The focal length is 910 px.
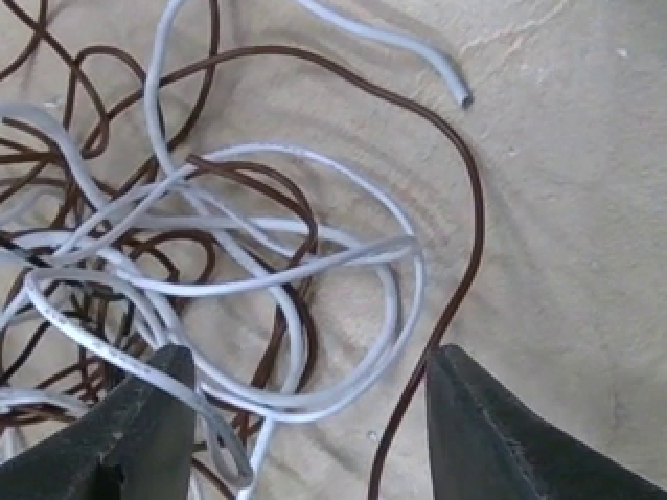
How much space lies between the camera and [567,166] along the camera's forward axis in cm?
17.8

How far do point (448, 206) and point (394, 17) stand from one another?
0.135 ft

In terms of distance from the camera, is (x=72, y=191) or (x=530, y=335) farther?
(x=72, y=191)

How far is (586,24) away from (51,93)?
0.134 metres

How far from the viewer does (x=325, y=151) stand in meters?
0.200

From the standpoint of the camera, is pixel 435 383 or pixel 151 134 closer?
pixel 435 383

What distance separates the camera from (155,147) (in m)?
0.209

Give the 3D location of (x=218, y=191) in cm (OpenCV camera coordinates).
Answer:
(-2.7, -1.4, 21.3)

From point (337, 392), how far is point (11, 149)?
115 mm

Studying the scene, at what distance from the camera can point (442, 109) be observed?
0.617 ft

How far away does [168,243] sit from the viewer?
21.7cm

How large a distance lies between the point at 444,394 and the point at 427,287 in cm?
6.7

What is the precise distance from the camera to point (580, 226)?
177mm

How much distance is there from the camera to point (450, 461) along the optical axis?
12.0 centimetres

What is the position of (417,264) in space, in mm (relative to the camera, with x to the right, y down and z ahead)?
(17, 3, 190)

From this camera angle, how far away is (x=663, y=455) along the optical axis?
17.3cm

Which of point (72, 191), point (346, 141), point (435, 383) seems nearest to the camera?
point (435, 383)

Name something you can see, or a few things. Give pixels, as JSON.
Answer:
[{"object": "cables", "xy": [82, 233]}]
